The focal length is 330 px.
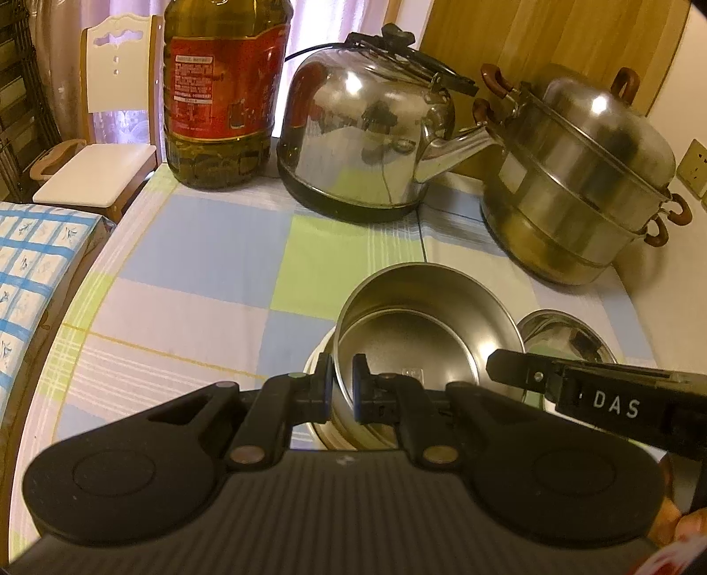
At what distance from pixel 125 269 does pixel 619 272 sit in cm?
83.3

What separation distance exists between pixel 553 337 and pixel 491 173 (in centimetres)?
26.2

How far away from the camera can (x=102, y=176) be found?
869 mm

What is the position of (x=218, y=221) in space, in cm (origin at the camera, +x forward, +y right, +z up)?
(37.6, -15.4, 7.2)

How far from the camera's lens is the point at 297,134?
1.214 feet

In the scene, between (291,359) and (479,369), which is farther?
(291,359)

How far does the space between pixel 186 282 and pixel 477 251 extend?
1.235 feet

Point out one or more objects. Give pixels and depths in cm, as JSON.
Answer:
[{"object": "tabletop", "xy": [199, 247], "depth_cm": 34.6}, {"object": "white chair", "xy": [106, 146], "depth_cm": 99.2}, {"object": "steel kettle", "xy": [366, 132], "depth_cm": 34.4}, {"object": "tiered steel steamer pot", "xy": [583, 185], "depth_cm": 31.3}]

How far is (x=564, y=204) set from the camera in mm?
339

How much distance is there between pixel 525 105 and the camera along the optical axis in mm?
342

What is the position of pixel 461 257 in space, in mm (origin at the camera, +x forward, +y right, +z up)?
(426, 157, 32)

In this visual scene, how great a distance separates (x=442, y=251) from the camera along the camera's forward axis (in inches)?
16.73

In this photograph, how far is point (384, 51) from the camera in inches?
13.25

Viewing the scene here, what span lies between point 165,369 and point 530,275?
479 millimetres

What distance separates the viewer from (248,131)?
1.192 feet

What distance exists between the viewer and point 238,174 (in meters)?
0.405

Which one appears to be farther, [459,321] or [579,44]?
[579,44]

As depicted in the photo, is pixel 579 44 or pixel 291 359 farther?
pixel 579 44
